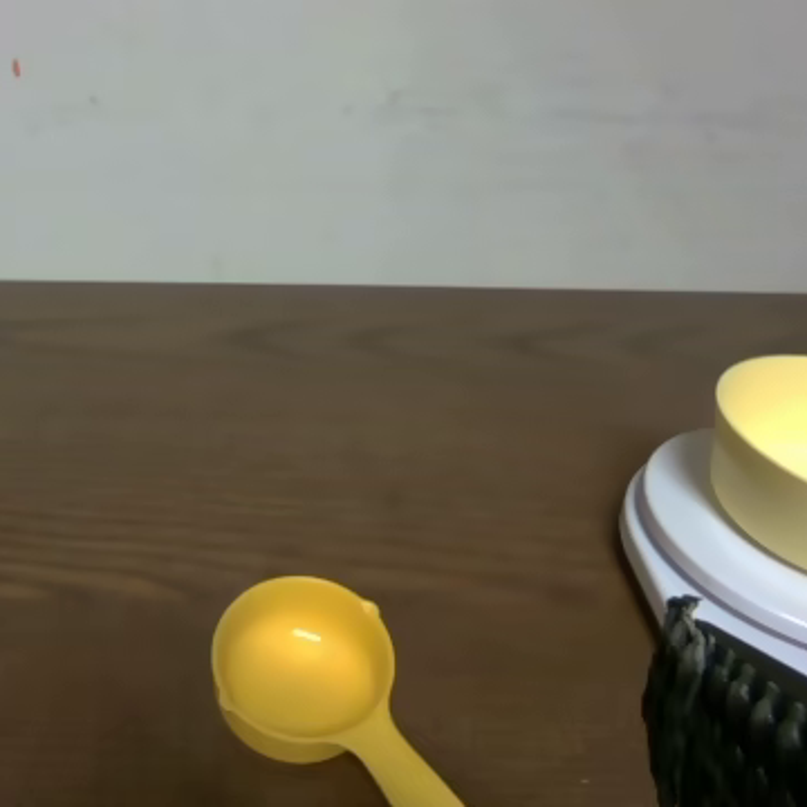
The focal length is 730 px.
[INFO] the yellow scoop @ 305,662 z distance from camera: 27.9 centimeters
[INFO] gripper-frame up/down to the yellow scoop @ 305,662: down: 13.9 centimeters
